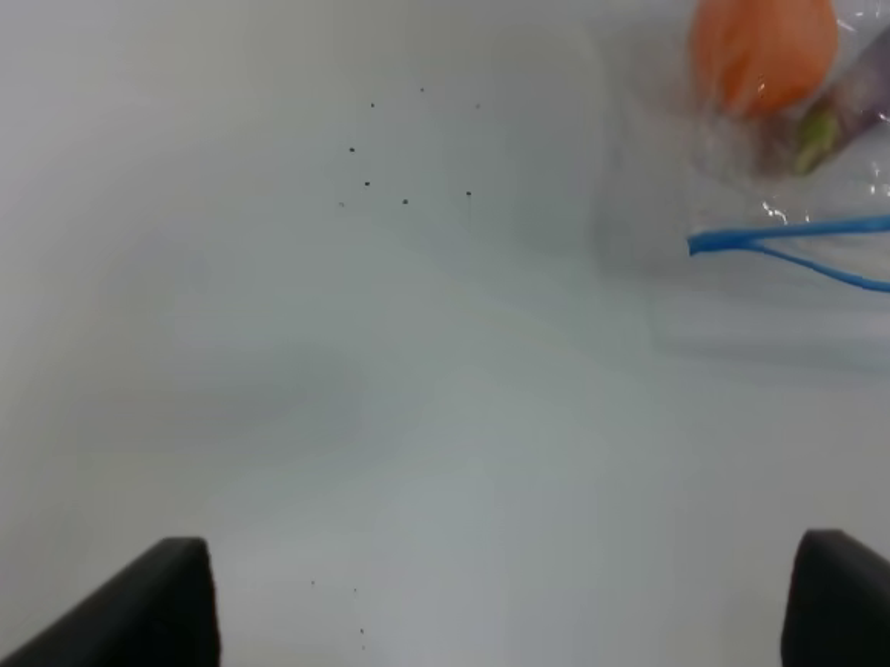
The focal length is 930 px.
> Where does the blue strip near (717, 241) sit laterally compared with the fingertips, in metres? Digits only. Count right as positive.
0.133
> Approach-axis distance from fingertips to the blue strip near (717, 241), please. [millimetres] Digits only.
407
